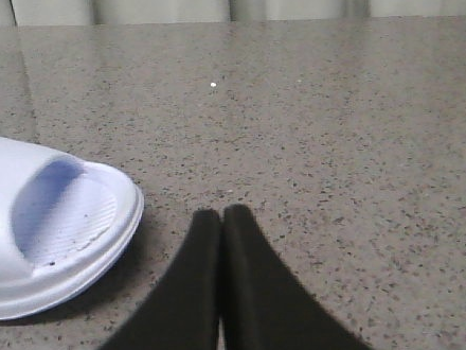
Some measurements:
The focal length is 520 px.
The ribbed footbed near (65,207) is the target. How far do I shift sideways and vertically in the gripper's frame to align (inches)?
3.0in to the left, then 2.6in down
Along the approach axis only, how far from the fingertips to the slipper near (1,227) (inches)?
3.1in
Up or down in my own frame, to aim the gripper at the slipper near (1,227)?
down
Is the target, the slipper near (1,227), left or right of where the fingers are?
left
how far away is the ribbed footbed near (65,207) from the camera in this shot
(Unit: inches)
10.0in
